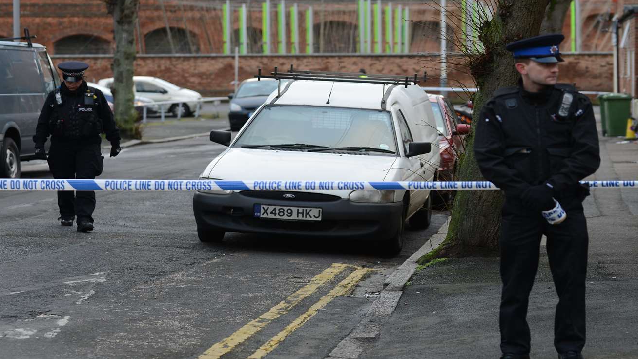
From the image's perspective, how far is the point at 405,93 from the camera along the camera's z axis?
43.0ft

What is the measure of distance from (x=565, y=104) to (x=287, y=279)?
4112 mm

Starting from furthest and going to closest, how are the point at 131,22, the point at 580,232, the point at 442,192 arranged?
the point at 131,22
the point at 442,192
the point at 580,232

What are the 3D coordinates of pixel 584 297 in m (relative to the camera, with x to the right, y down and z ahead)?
(1.47, 0.65, 6.10)

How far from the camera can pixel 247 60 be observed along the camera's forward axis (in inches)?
2382

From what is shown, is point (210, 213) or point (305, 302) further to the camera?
point (210, 213)

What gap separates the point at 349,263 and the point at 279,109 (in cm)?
237

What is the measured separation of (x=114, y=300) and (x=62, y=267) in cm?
145

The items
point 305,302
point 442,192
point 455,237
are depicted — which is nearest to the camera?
point 305,302

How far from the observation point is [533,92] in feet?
19.0

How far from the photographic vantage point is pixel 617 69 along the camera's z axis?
41362 mm

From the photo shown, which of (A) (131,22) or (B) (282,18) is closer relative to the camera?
(A) (131,22)

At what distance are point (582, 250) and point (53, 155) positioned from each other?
7.27 meters

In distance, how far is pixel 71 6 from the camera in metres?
65.5

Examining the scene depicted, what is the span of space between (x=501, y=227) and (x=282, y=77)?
741cm

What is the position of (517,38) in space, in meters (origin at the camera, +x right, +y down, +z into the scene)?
(1.72, -1.22, 9.56)

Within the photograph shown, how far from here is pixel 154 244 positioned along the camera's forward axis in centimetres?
1090

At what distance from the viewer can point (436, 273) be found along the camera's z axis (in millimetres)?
9130

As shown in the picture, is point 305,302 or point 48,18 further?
point 48,18

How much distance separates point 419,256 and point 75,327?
3998 millimetres

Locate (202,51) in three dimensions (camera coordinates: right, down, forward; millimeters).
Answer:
(-6618, -7263, 63160)

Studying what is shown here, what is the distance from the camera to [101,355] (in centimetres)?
662

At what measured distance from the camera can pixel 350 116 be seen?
38.7 feet
